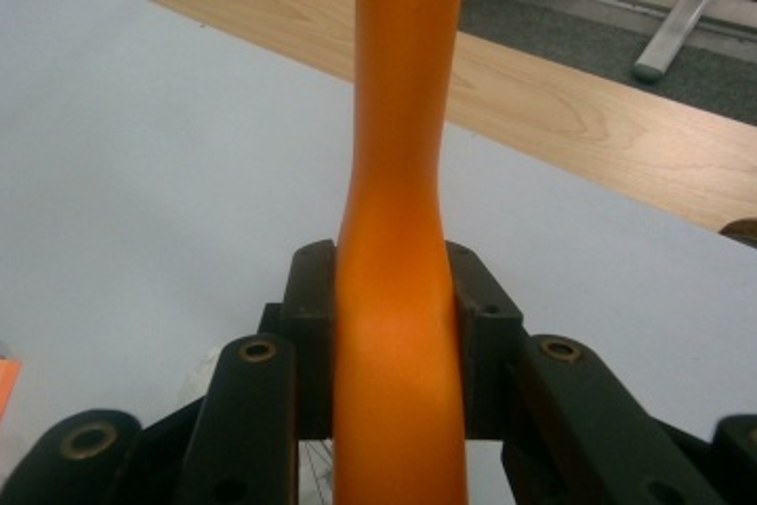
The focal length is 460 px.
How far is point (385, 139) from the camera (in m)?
0.095
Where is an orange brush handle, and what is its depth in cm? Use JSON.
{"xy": [398, 373], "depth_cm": 7.4}
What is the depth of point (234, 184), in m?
0.234
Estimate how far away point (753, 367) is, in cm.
17.0
